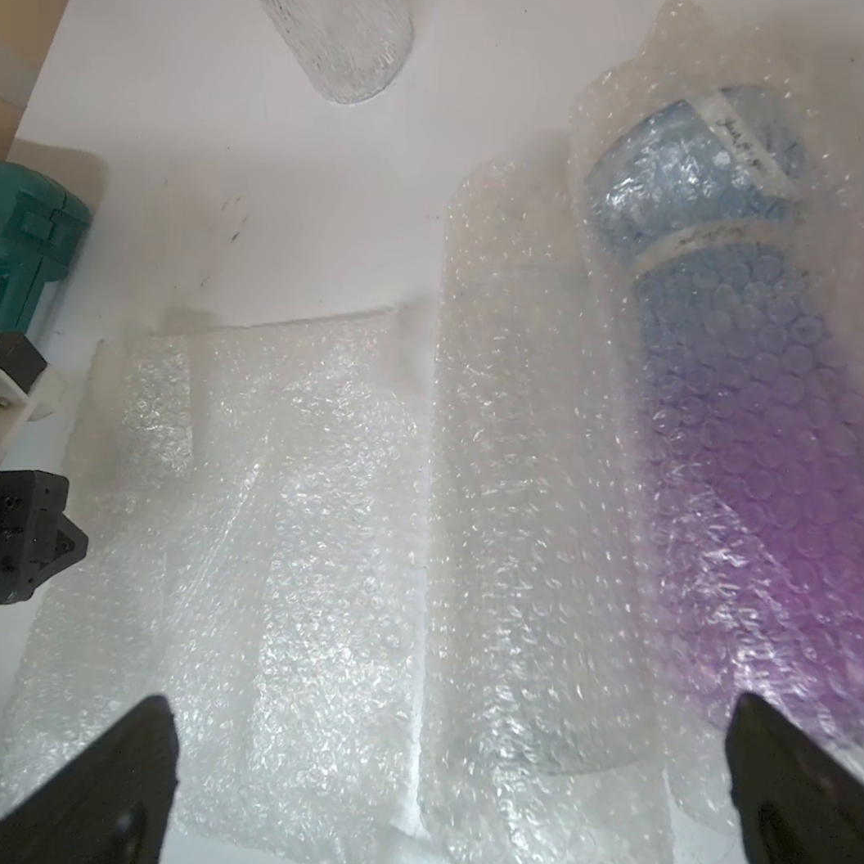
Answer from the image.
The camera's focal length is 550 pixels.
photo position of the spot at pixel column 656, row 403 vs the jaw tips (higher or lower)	higher
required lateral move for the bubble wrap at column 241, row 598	left
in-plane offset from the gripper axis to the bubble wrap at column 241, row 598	4.8in to the left, 6.4in down
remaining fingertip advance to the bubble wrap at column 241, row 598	7.9in
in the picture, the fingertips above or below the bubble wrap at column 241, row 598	below
